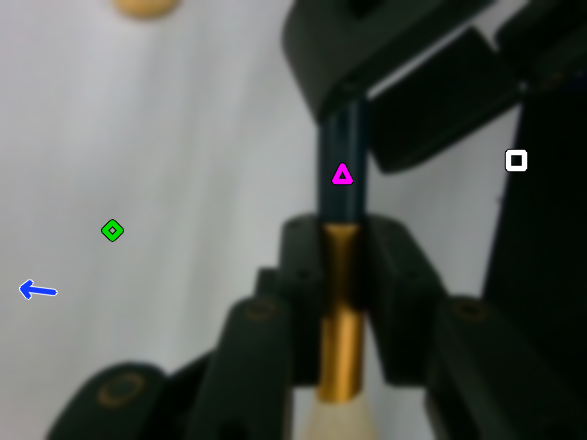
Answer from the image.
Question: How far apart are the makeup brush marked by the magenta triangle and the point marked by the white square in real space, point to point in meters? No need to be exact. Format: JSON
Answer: {"value_m": 0.14}

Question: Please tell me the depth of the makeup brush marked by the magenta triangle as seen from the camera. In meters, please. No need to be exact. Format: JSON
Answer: {"value_m": 0.09}

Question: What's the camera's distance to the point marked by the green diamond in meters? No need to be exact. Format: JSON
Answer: {"value_m": 0.17}

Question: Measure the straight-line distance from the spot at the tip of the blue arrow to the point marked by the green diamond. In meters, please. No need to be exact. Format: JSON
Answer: {"value_m": 0.04}

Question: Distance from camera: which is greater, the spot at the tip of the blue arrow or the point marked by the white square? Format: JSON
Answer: {"value": "point marked by the white square"}

